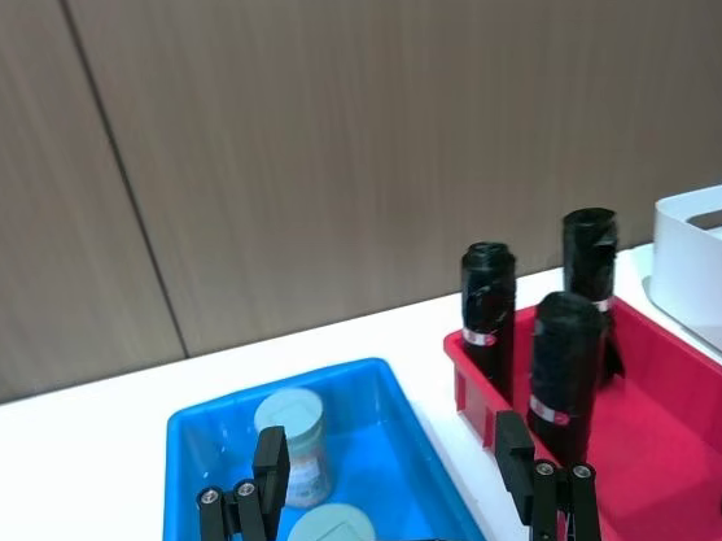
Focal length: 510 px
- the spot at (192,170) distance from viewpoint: 48.1 centimetres.
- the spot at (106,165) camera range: 45.8 centimetres.
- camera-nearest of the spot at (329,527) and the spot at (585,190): The spot at (329,527).
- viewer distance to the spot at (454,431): 44.2 centimetres.
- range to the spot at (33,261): 47.5 centimetres.
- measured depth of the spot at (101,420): 49.4 centimetres.
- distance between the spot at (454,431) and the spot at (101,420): 33.5 centimetres.
